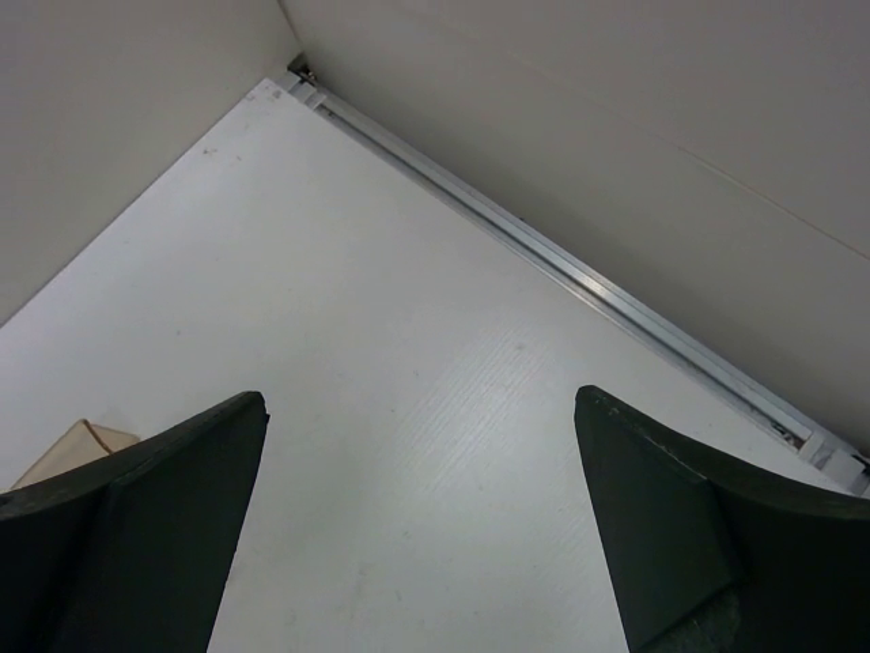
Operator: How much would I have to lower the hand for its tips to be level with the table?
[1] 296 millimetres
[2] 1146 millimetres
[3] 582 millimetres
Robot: [1]
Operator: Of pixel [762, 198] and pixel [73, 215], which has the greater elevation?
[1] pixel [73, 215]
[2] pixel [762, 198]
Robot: [2]
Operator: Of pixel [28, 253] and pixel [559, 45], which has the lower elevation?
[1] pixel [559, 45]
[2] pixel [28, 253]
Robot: [2]
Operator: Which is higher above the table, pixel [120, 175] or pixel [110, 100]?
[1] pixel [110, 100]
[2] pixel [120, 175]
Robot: [1]
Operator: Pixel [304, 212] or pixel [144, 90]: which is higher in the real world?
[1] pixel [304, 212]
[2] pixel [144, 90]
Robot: [2]
